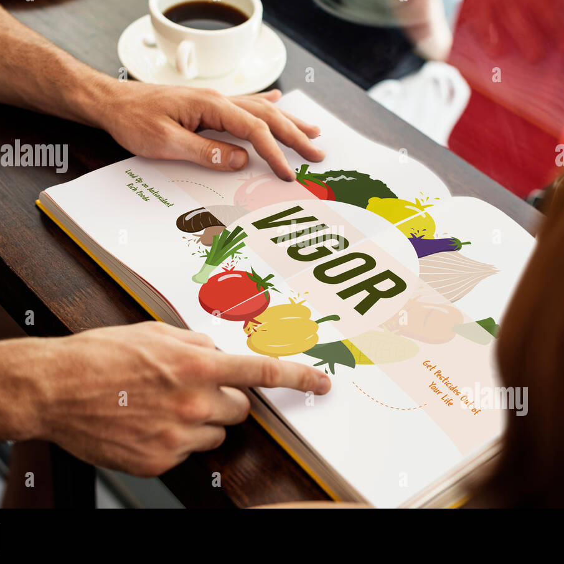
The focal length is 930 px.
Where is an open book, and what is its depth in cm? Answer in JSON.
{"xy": [324, 297], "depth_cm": 65.1}
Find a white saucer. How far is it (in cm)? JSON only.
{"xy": [230, 84], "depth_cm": 83.4}
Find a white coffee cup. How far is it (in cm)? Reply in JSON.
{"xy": [202, 42], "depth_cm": 79.9}
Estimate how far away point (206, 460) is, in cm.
59.5
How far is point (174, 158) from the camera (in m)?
0.749
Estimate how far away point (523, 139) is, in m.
1.090
